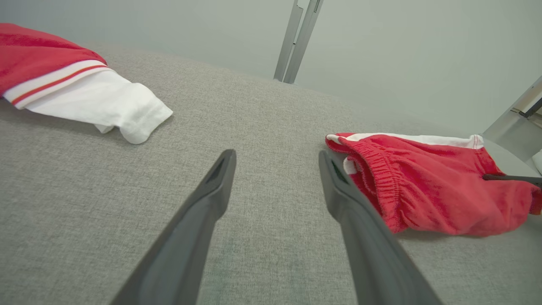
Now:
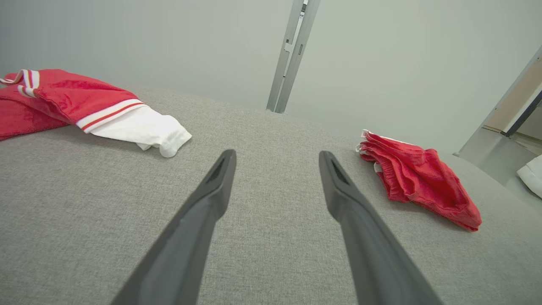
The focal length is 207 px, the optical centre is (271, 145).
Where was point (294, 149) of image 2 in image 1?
[309, 132]
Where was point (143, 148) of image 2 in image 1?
[102, 130]
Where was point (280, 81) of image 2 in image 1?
[290, 46]
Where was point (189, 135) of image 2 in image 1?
[170, 112]
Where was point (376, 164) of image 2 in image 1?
hidden
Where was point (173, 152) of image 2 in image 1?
[144, 137]
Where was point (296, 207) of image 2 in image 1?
[315, 220]
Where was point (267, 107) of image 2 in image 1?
[275, 76]
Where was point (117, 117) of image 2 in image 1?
[65, 86]
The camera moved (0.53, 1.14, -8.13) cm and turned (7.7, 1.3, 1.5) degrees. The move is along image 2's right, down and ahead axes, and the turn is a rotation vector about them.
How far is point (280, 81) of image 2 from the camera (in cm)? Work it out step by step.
In image 1: (290, 46)
Lens distortion: small
With the camera's turn undone = (290, 46) rotated by (-7.7, -1.3, -1.5) degrees = (282, 78)
Disparity in y = 78 − 81 = -3 px, too small to triangulate
Depth ≈ 77.7 cm
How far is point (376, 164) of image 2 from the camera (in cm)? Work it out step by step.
In image 1: hidden, so can't triangulate
Depth ≈ 35.0 cm
